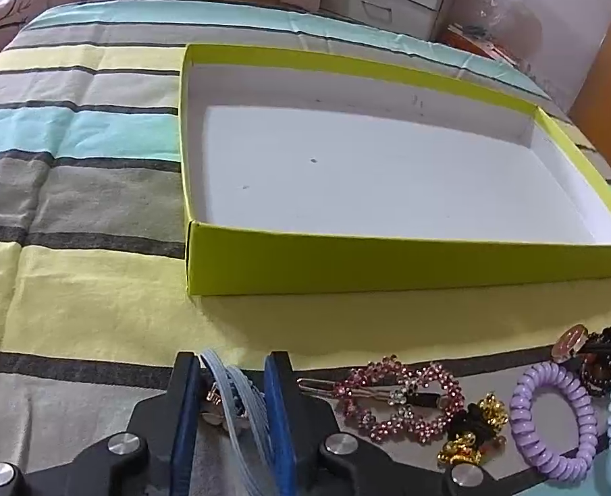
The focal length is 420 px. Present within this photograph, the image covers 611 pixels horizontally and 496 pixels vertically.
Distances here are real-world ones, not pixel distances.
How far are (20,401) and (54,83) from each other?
20.1 centimetres

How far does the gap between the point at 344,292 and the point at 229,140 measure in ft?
0.33

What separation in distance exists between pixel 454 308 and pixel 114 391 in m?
0.14

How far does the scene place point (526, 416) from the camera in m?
0.14

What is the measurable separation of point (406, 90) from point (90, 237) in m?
0.22

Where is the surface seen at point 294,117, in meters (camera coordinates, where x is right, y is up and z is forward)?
(-0.005, 0.076, 0.233)

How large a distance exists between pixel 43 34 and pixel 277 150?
246mm

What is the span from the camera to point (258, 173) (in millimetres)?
191

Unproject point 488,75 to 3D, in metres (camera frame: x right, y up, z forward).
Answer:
(0.211, 0.190, 0.405)

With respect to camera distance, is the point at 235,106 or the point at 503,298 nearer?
the point at 503,298

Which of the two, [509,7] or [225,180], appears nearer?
[225,180]

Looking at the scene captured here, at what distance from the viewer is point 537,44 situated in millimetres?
1328

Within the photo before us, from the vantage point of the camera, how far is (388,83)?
0.26 metres

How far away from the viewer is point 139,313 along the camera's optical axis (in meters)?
0.13

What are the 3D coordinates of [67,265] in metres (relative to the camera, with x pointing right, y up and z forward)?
(-0.085, -0.006, 0.132)

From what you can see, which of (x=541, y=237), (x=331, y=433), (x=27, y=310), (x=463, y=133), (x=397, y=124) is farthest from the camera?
(x=463, y=133)

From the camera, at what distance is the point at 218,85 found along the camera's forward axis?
0.749 feet

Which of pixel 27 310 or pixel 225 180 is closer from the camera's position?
pixel 27 310

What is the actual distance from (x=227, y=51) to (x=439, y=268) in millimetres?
166

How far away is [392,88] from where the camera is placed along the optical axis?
26.1 cm

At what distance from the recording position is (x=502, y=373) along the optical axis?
0.506 ft

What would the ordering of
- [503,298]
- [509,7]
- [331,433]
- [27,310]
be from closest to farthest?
[331,433]
[27,310]
[503,298]
[509,7]

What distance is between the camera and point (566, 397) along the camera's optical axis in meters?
0.15
